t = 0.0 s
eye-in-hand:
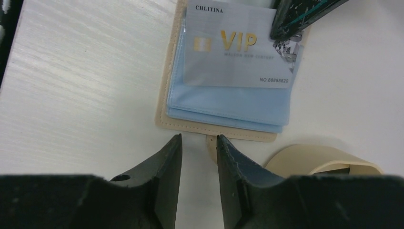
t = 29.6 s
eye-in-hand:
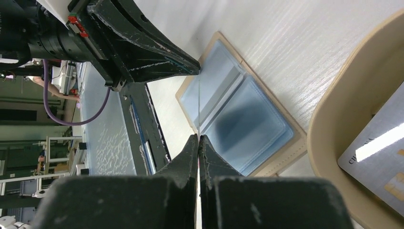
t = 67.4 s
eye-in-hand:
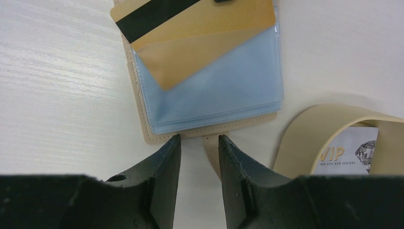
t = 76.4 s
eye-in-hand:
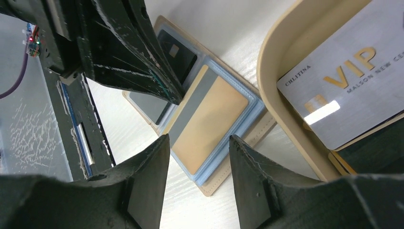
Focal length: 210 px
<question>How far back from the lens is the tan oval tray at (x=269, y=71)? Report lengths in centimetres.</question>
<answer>12.6</answer>
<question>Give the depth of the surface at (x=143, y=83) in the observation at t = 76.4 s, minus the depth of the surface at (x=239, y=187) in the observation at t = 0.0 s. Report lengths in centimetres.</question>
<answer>12.3</answer>
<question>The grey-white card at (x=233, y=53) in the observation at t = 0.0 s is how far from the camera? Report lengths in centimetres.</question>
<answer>14.0</answer>
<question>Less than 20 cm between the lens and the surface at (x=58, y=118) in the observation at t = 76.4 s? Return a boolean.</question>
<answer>false</answer>
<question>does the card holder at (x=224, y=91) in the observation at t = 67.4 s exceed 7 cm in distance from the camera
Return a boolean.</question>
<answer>true</answer>
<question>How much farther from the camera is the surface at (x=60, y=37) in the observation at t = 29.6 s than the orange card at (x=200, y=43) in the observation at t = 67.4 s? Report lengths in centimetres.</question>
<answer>8.1</answer>
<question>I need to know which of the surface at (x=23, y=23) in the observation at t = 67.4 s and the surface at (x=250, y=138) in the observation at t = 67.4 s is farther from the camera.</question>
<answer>surface at (x=250, y=138) in the observation at t = 67.4 s</answer>
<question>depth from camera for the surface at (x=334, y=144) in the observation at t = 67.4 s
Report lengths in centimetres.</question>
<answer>17.0</answer>
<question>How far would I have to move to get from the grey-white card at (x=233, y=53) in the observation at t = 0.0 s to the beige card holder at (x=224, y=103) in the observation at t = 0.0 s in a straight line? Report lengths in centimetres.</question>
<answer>3.5</answer>
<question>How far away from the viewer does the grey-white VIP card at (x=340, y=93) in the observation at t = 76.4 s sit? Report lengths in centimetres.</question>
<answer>11.4</answer>
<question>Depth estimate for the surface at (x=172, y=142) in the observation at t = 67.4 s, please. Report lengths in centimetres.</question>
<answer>12.4</answer>
